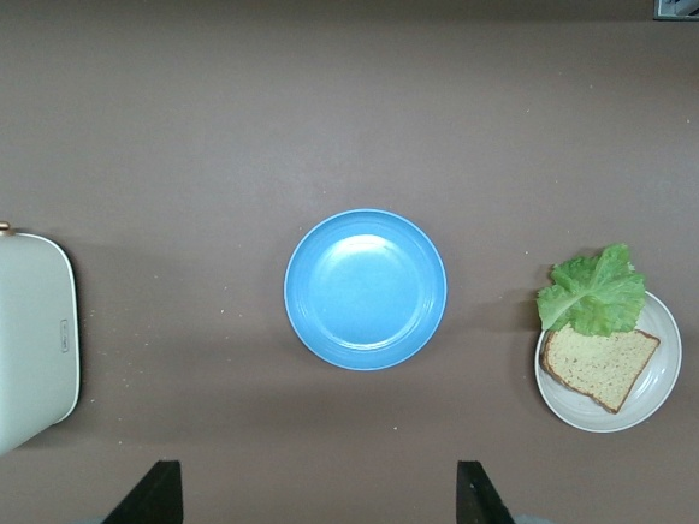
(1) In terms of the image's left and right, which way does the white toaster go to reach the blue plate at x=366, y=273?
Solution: right
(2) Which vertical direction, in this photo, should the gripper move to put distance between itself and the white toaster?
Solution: down
